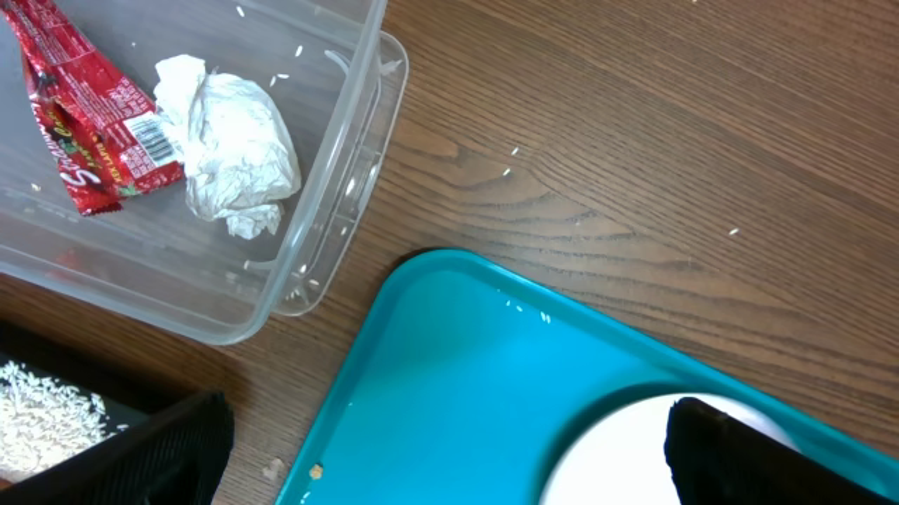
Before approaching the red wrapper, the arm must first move 7.4 inches to the left and 1.4 inches up.
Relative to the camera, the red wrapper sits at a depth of 9.4 inches.
